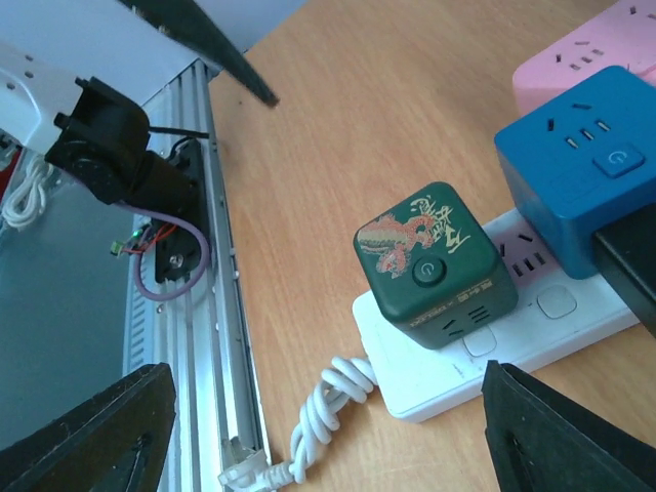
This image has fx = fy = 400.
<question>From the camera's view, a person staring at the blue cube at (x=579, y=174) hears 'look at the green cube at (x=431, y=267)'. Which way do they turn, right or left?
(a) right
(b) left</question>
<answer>(b) left</answer>
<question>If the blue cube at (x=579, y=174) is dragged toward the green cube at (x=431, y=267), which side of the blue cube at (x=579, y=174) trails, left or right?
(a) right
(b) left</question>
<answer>(a) right</answer>
